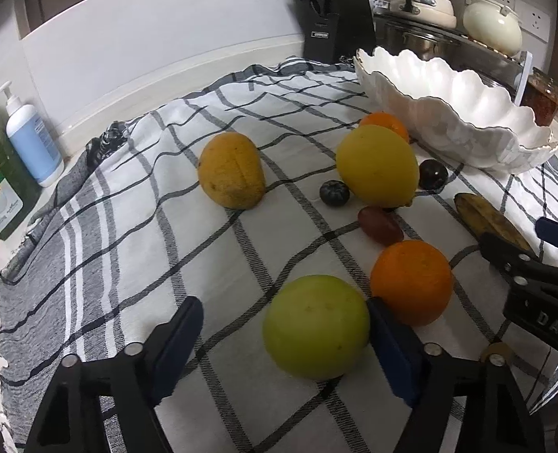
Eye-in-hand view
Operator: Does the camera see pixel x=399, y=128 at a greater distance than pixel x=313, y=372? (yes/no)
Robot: Yes
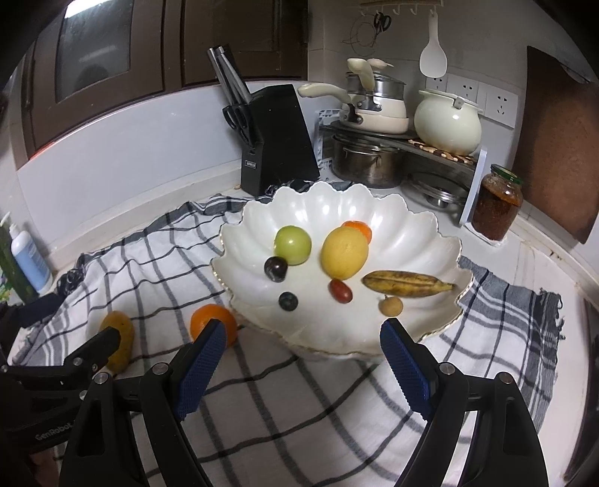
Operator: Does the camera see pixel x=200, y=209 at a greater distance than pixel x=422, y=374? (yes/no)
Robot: Yes
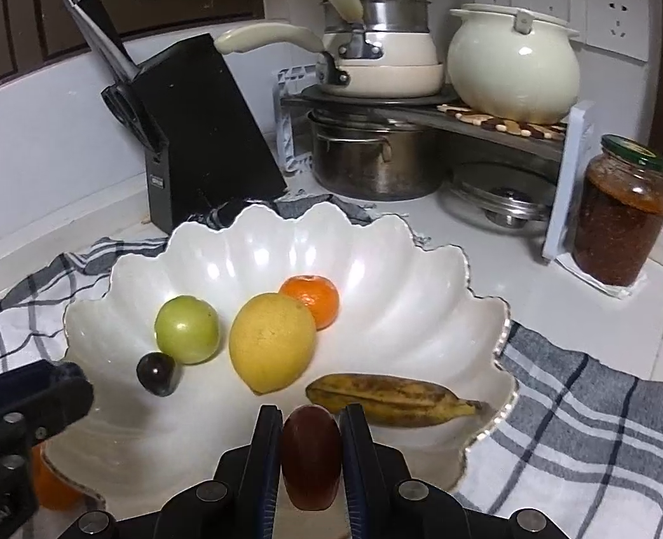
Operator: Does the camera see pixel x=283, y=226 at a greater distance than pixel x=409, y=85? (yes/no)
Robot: No
